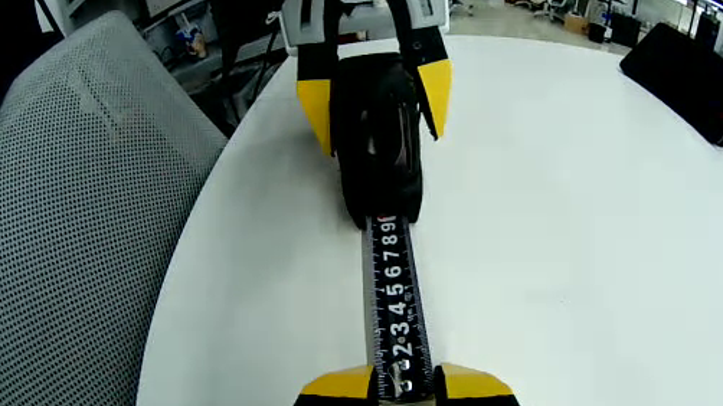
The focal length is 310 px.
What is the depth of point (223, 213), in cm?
20.0
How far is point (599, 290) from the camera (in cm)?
14.0
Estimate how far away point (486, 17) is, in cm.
318.7
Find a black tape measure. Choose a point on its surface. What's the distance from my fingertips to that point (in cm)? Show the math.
Where the fingertips would meet: pixel (407, 364), depth ≈ 12.5 cm
Black tape measure: pixel (401, 337), depth ≈ 12.8 cm
Forward = object depth - fingertip depth = 12.8 - 12.5 = 0.3 cm
Right of the fingertips ≈ -0.3 cm
Down from the fingertips ≈ -1.3 cm
Straight-line distance = sqrt(forward^2 + right^2 + down^2) = sqrt(0.3^2 + (-0.3)^2 + (-1.3)^2) = 1.4 cm
